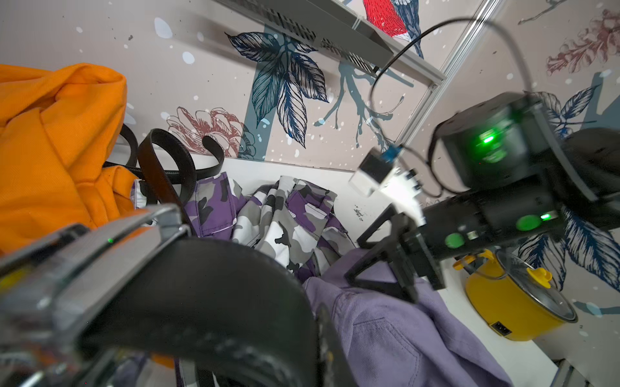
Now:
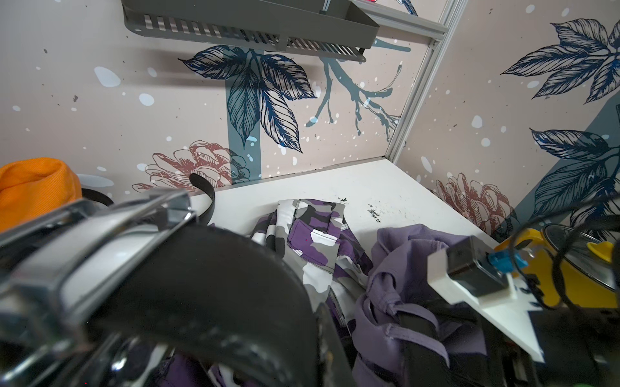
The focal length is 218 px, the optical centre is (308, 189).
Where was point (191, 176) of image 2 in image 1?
[204, 138]
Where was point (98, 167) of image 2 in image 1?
[127, 103]
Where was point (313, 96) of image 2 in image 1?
[326, 100]
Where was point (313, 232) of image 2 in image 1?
[307, 205]
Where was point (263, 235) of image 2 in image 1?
[265, 195]
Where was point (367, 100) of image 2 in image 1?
[370, 118]
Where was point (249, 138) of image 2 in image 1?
[263, 120]
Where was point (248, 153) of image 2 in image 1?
[259, 133]
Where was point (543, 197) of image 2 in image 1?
hidden
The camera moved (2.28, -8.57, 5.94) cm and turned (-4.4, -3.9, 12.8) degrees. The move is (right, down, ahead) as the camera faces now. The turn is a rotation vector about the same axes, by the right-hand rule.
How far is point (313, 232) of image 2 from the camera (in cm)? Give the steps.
Same point in image 1: (307, 205)
Lens distortion: small
With the camera's turn undone = (307, 205) rotated by (4.4, 3.9, -12.8) degrees = (323, 187)
Parallax in y = 187 - 232 = -45 px
Pixels from centre = 187 - 189 = -2 px
Depth = (focal length * move down - pixels from centre * move ahead) / parallax = (218 * (-8.57) - (-2) * 5.94) / (-45) = (-1868.26 - (-11.88)) / (-45) = -1856.38 / (-45) = 41.3 cm
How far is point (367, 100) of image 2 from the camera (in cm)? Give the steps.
Same point in image 1: (370, 118)
Lens distortion: small
With the camera's turn undone = (370, 118) rotated by (4.4, 3.9, -12.8) degrees = (368, 83)
Parallax in y = 83 - 100 = -17 px
Pixels from centre = 83 - 189 = -106 px
Depth = (focal length * move down - pixels from centre * move ahead) / parallax = (218 * (-8.57) - (-106) * 5.94) / (-17) = (-1868.26 - (-629.64)) / (-17) = -1238.62 / (-17) = 72.9 cm
